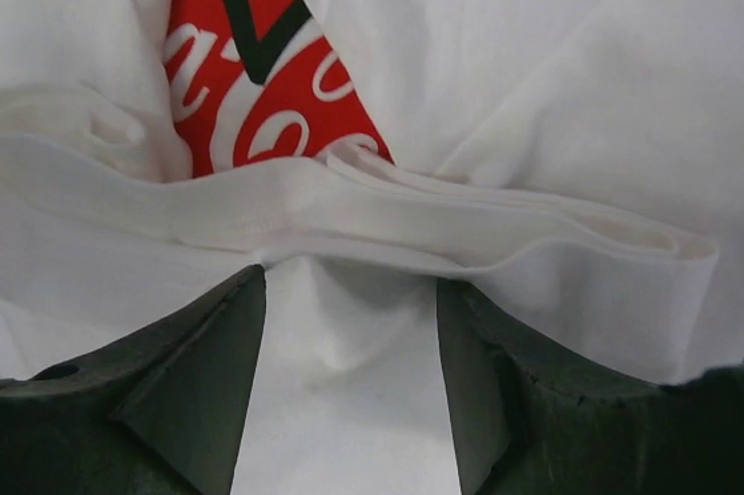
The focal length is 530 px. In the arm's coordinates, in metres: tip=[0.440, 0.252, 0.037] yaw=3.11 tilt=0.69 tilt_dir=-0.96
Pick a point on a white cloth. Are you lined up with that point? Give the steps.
White cloth: pixel (526, 43)
Spot straight below the gripper: (356, 271)
Offset right in the picture ≈ 0.042 m
Offset up in the picture ≈ 0.063 m
Picture right, in the arm's axes = (cos(yaw), sin(yaw)) = (cos(3.11), sin(3.11)) = (-1.000, 0.032)
Picture up, in the arm's axes = (-sin(yaw), cos(yaw)) = (-0.032, -1.000)
Move = offset right × picture right + offset up × picture up = 0.042 × (-1.000, 0.032) + 0.063 × (-0.032, -1.000) = (-0.044, -0.062) m
Target = tip + move = (0.440, 0.252) + (-0.044, -0.062) = (0.396, 0.190) m
Length of the move = √((-0.044)² + (-0.062)²) = 0.076 m
Lined up (within 0.02 m)? 0.076 ≥ 0.02, so no
